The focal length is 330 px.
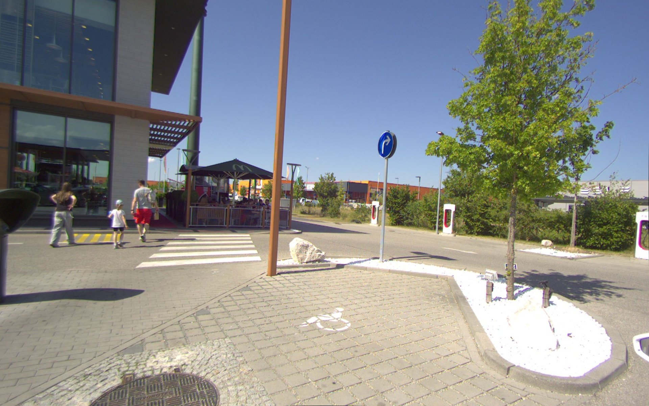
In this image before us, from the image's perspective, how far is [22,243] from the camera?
8.20 meters

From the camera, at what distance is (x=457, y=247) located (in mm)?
12107

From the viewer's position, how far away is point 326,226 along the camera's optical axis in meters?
18.7

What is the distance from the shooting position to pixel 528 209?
719 inches

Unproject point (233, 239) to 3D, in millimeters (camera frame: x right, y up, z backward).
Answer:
(-3032, -1060, -10782)

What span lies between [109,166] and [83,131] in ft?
4.99

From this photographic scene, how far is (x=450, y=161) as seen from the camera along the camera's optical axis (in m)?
5.44

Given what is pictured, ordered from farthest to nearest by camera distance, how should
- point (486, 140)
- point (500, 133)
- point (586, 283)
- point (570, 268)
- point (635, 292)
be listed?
point (570, 268)
point (586, 283)
point (635, 292)
point (500, 133)
point (486, 140)

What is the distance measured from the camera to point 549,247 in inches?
567

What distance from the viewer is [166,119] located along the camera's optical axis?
12260mm

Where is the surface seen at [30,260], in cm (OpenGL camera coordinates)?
(-589, -105, -661)

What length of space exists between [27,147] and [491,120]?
65256mm

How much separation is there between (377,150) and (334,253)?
2.79 metres

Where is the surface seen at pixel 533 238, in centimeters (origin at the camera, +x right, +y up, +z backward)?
(1145, -175, -1847)

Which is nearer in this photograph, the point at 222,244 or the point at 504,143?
the point at 504,143

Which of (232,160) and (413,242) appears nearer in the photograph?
(413,242)

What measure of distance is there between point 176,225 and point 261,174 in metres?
5.29

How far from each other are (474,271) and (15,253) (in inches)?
384

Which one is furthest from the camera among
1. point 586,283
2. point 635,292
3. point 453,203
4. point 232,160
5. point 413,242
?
point 453,203

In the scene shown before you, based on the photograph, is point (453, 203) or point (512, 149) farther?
point (453, 203)

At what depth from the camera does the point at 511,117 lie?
4.30 m

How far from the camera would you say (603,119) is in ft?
45.9

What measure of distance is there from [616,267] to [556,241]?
7.95 meters
